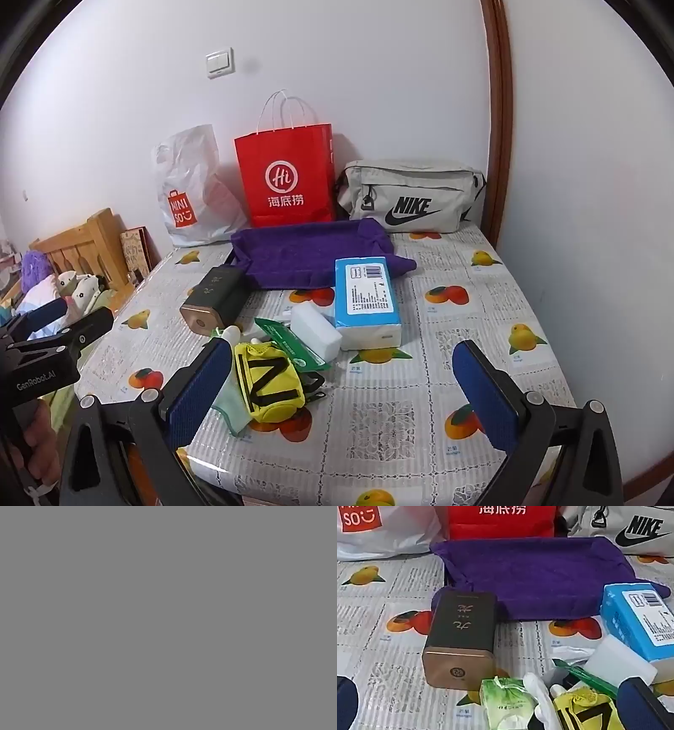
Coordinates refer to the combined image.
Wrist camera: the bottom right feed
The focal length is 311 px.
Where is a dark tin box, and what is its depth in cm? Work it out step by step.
Location: (463, 639)
Edges: (427, 635), (494, 643)
Span in the image = √((494 − 427)² + (643 − 635)²) = 67 px
Physical span ≈ 7.7 cm
Distance = focal length × physical span / span in the image = 311 × 7.7 / 67 = 35.7 cm
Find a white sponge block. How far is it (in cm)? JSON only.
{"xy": [625, 662], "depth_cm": 32.6}
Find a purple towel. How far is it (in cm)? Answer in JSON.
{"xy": [534, 574], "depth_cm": 57.2}
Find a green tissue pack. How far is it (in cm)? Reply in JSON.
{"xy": [511, 712], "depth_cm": 30.7}
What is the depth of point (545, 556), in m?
0.62
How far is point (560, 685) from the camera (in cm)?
34.0
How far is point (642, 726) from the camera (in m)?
0.09
